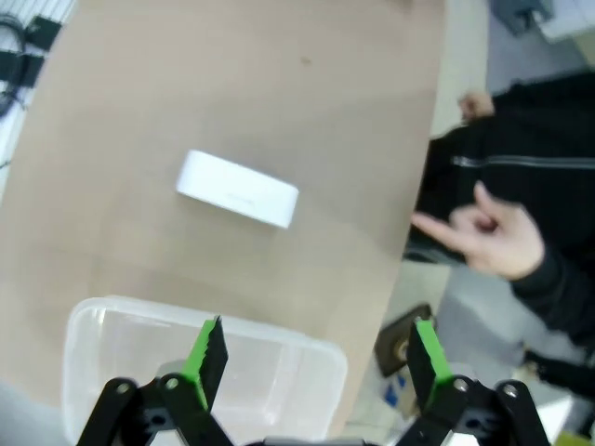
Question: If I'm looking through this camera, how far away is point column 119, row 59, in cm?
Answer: About 35.5 cm.

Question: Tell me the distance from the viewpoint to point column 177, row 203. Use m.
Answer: About 0.400 m.

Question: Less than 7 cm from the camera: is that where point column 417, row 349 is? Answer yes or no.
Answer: No.

